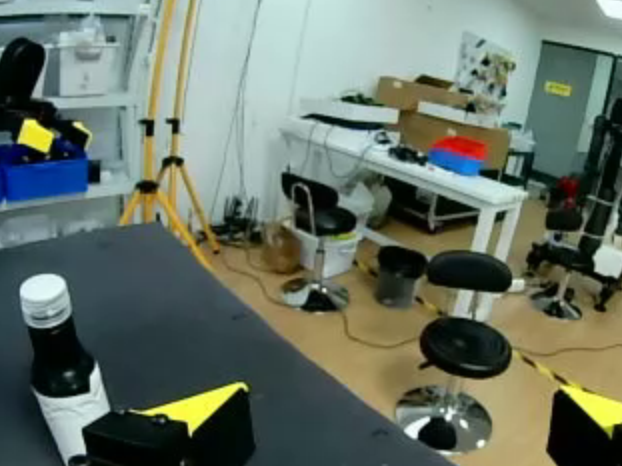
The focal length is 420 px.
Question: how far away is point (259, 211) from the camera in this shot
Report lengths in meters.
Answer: About 2.9 meters.

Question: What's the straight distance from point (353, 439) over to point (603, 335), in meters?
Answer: About 2.2 meters.

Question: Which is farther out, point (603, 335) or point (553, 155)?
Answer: Point (553, 155).

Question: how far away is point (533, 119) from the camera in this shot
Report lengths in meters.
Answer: About 4.5 meters.

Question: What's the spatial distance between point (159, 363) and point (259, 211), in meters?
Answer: About 2.4 meters.

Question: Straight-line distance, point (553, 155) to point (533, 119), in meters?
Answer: About 0.5 meters.

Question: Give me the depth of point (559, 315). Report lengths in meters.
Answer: About 2.1 meters.

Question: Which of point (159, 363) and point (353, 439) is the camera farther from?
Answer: Point (159, 363).

